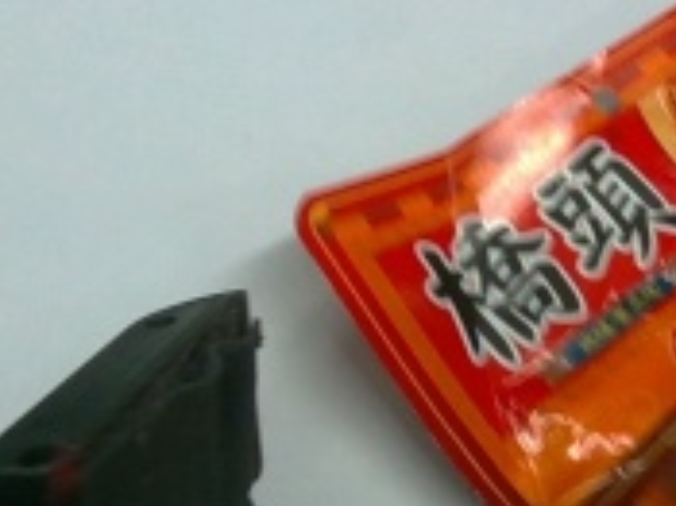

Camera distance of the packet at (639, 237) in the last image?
About 18.3cm.
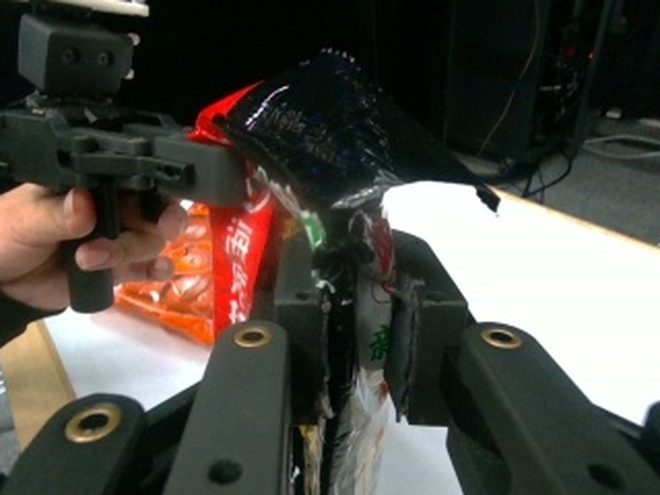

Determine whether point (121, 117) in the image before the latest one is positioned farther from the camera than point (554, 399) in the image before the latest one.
Yes.
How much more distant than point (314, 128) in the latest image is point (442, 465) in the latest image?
About 21.5cm.
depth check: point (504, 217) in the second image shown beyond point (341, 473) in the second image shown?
Yes.
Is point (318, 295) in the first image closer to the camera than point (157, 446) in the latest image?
No.
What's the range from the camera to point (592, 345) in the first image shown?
About 16.8cm.
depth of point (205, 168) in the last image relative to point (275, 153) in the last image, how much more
About 8.0cm.
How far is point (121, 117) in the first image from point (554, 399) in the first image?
About 12.7cm.
